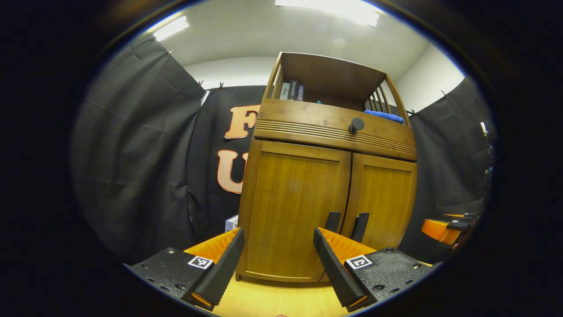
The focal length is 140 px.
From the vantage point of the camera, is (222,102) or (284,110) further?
(222,102)

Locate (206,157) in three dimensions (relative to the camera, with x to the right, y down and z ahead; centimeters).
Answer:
(-53.9, -2.1, 94.1)

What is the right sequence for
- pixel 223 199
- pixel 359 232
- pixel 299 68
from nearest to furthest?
pixel 359 232, pixel 299 68, pixel 223 199

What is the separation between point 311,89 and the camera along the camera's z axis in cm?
78.1

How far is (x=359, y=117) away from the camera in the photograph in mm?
369

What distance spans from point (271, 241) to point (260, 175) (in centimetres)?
20.7

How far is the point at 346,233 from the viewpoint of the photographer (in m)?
0.297

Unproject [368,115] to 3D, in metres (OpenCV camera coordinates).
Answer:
(0.285, -0.166, 0.369)

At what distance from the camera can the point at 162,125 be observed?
62.5cm

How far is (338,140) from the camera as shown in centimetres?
35.7

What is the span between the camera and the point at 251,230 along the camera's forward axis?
0.329 m

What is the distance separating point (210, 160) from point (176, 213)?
0.507 metres

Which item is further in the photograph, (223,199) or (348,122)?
(223,199)

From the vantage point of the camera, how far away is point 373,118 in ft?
1.197

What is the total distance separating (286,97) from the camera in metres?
0.617

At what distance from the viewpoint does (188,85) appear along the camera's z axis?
30.87 inches

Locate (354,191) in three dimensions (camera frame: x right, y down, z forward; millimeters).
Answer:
(198, 93, 329)

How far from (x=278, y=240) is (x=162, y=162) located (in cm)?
82.3

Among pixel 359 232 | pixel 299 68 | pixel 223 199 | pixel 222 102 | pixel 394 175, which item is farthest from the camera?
pixel 222 102

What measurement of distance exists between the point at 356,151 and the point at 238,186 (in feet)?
2.453

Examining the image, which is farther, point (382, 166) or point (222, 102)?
point (222, 102)

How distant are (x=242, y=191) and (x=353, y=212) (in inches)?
11.86

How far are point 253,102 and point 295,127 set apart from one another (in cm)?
79.4
